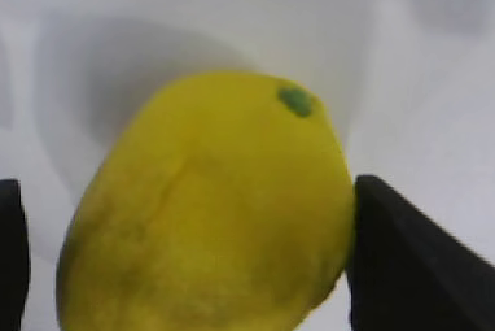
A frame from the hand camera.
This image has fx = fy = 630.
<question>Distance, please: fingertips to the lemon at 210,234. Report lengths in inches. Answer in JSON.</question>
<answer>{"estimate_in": 1.0}</answer>
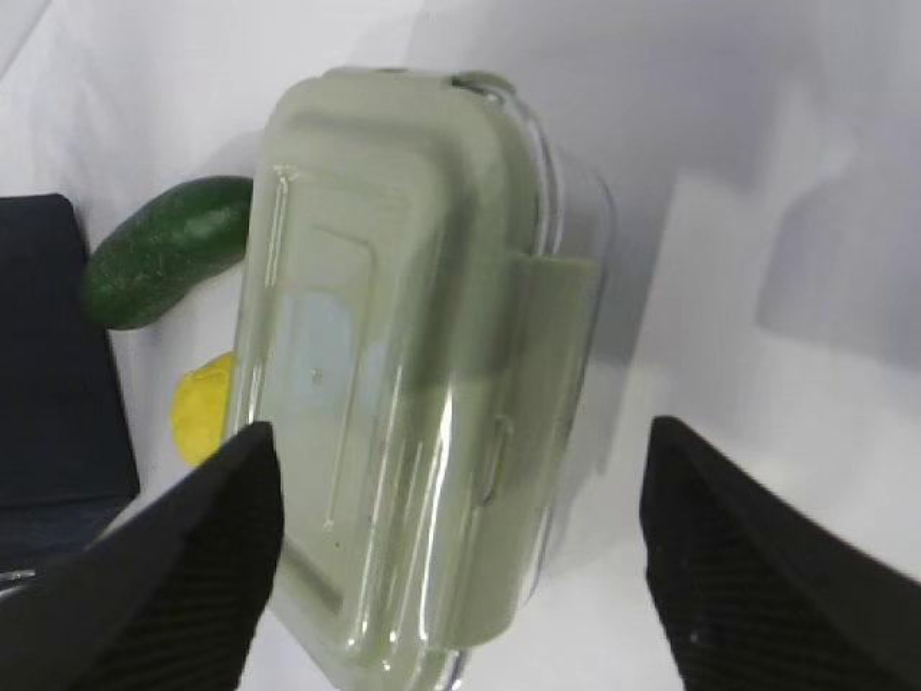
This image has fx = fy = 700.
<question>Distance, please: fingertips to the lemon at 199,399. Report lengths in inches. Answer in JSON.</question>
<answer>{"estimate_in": 6.3}</answer>
